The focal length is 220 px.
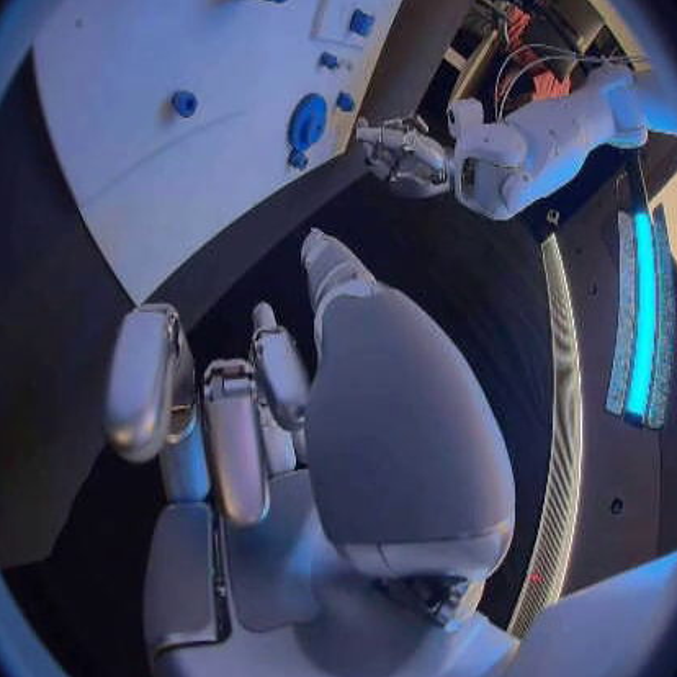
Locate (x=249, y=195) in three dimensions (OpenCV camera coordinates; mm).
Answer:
(-107, -139, 231)

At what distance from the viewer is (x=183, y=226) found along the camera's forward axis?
16.9cm

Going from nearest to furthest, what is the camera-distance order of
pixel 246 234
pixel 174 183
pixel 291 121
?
pixel 174 183, pixel 291 121, pixel 246 234

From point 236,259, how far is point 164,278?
0.132 m

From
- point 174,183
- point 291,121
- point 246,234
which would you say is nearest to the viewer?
point 174,183

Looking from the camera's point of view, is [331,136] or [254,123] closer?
[254,123]

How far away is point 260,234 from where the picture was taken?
323 millimetres

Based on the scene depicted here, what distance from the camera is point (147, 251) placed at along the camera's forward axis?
14.3 centimetres

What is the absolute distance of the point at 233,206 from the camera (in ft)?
0.720

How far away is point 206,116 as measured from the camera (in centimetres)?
11.5

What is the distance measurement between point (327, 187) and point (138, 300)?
0.388 meters

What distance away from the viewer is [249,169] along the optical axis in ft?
0.663

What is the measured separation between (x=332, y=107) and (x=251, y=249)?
21.1 cm

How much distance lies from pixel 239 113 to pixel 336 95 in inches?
6.40

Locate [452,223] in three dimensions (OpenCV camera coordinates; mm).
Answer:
(691, -558, 1166)

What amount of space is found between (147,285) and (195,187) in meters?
0.090

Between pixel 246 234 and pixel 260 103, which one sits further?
pixel 246 234

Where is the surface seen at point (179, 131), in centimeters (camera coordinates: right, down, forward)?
(-11.0, -11.6, 10.2)

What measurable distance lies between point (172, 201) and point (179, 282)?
0.094 metres

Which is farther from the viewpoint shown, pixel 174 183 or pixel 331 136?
pixel 331 136

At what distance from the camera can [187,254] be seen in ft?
0.640

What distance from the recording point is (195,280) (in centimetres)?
24.0

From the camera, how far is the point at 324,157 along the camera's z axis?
324 mm
